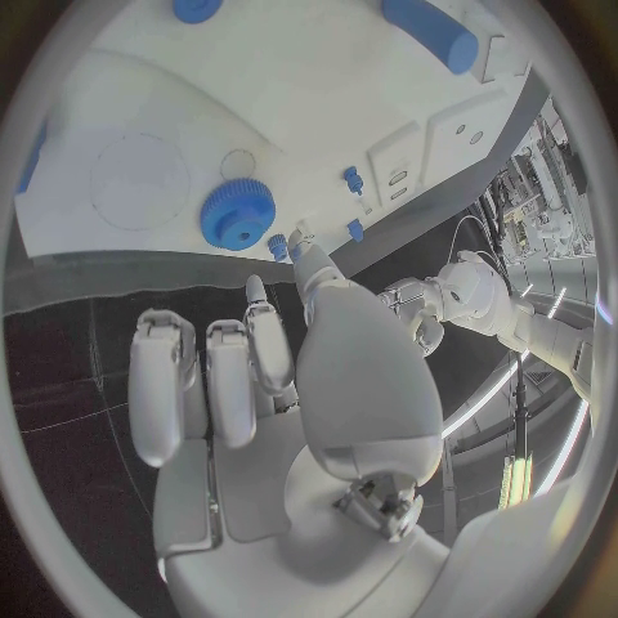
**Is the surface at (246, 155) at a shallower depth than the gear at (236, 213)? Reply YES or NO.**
YES.

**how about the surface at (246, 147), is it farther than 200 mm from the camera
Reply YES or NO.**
NO.

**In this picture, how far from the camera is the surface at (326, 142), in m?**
0.103 m.

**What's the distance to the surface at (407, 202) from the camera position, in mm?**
249 mm.

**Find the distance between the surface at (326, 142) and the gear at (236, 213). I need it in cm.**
7.7 cm.

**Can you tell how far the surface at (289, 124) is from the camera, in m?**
0.073 m.

